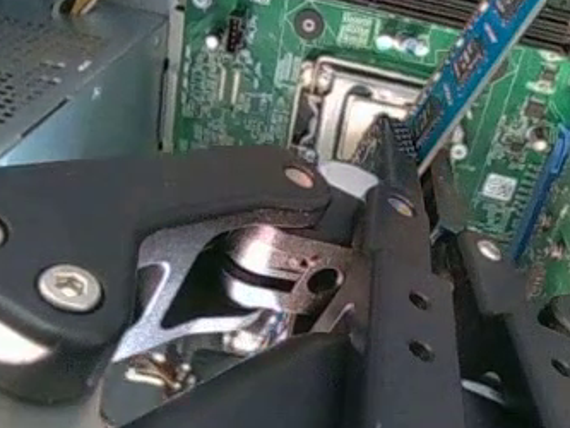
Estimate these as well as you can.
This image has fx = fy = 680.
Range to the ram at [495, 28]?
146 millimeters, roughly.
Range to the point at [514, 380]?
93 millimeters, roughly.
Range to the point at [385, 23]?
265 millimeters, roughly.
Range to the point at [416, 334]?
87 millimeters, roughly.
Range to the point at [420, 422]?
73 millimeters, roughly.
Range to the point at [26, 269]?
77 millimeters, roughly.
